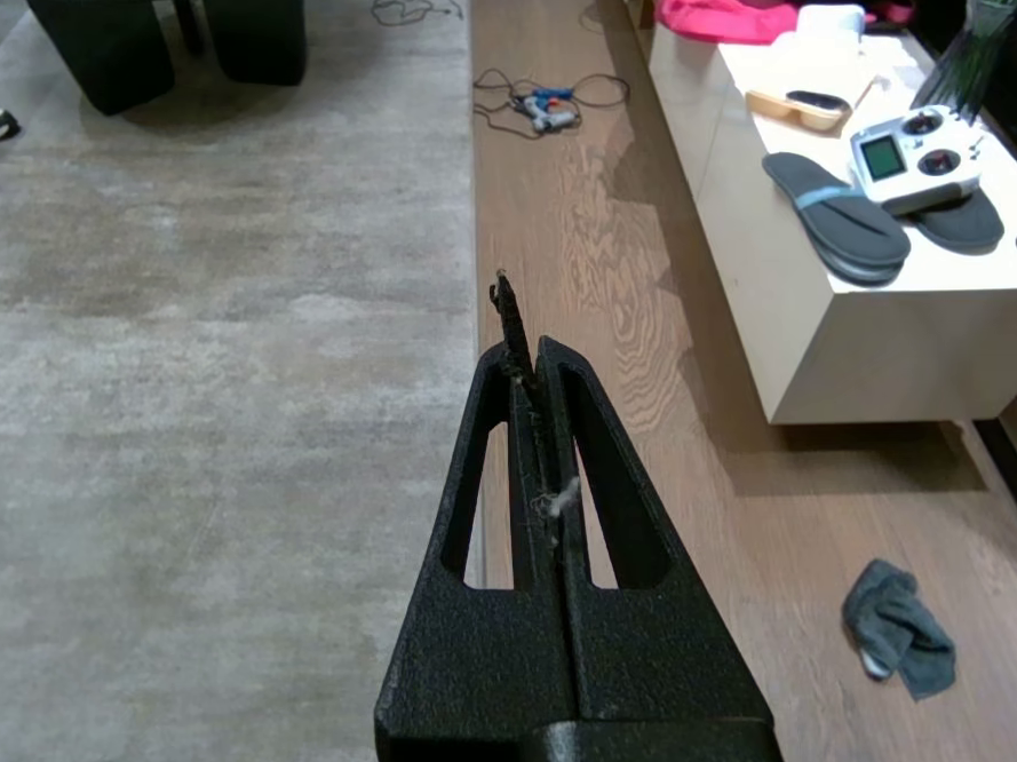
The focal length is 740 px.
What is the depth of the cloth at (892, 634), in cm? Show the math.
True size ≈ 11.4 cm
Edges: (860, 654), (929, 612)
Apparent size = √((929 - 860)² + (654 - 612)²) = 81 px
Distance = focal length · true size / apparent size = 740 · 11.4 / 81 = 104.1 cm
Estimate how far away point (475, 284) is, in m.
1.551
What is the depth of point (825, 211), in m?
1.004
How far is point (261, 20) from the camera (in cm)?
191.3
